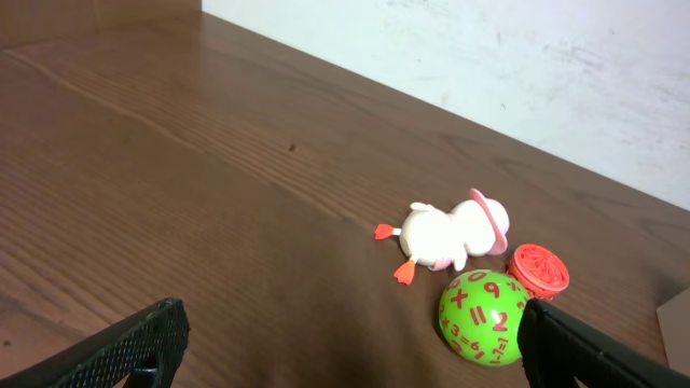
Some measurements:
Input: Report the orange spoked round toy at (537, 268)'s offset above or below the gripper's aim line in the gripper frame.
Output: down 13.0 centimetres
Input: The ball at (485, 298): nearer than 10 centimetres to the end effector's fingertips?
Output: no
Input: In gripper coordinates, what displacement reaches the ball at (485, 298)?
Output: right 9.2 centimetres; down 9.0 centimetres; forward 10.6 centimetres
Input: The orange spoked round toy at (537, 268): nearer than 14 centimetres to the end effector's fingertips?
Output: no
